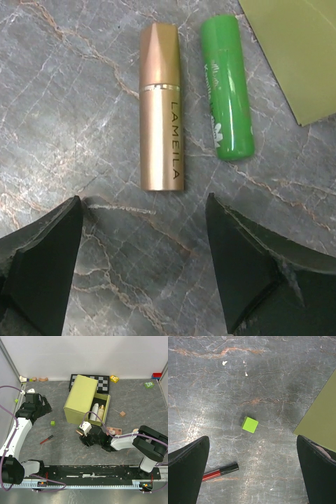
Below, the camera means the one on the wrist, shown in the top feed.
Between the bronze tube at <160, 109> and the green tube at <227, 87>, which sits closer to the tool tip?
The bronze tube
